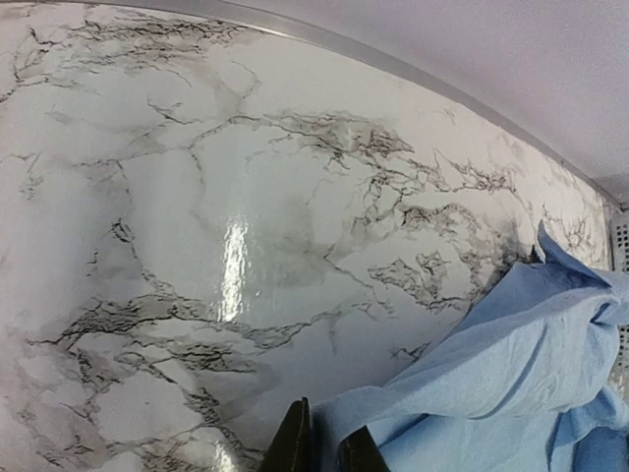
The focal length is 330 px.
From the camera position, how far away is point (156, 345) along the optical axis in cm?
15.1

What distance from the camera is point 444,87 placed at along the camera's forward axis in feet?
0.88

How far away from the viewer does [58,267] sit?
0.13m

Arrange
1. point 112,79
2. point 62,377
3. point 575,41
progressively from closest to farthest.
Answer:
point 62,377, point 112,79, point 575,41

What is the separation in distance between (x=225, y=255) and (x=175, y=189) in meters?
0.04

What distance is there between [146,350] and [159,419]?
3.9 cm

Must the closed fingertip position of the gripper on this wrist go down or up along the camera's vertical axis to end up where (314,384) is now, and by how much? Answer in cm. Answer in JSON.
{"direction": "down", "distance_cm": 3.1}

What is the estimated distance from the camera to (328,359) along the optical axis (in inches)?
7.46

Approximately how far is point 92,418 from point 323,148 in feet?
0.69

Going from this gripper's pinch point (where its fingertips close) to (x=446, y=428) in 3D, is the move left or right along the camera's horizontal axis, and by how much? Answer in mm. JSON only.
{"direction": "right", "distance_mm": 87}

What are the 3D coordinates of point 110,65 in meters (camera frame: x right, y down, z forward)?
(-0.126, -0.106, 0.152)

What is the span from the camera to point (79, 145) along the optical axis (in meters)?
0.14

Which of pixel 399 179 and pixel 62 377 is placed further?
pixel 399 179

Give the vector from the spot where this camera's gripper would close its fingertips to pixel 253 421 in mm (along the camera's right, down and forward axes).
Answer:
(-39, 47, 73)

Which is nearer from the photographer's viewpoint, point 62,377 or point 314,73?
point 62,377

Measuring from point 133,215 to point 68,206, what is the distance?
0.124ft

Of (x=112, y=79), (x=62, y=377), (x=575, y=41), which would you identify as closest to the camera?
(x=62, y=377)

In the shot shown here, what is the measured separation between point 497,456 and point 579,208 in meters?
0.35

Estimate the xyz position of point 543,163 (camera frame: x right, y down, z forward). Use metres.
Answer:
(0.271, -0.096, 0.334)

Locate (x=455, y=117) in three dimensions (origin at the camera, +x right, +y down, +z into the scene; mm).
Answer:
(121, -112, 267)

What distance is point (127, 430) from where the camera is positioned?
0.14 metres

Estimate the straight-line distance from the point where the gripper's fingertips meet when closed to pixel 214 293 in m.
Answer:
0.10

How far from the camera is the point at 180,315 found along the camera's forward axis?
0.16 m

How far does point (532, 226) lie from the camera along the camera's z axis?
0.30 metres

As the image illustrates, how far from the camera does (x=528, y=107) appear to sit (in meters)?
0.30

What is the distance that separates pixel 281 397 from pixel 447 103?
0.27 metres
